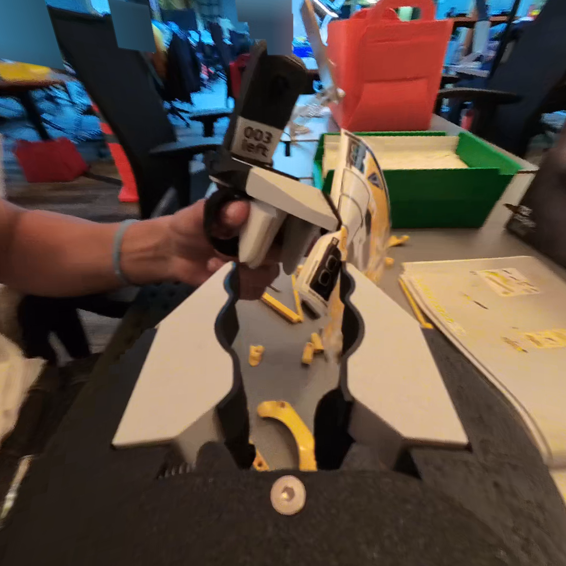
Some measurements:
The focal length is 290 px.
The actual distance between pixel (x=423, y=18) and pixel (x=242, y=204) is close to 95.9 cm.
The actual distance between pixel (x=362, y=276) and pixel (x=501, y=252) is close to 42.8 cm.
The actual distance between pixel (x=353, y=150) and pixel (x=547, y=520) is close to 16.4 cm.
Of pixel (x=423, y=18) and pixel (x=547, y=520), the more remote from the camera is pixel (x=423, y=18).
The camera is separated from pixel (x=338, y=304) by 14.3 cm.
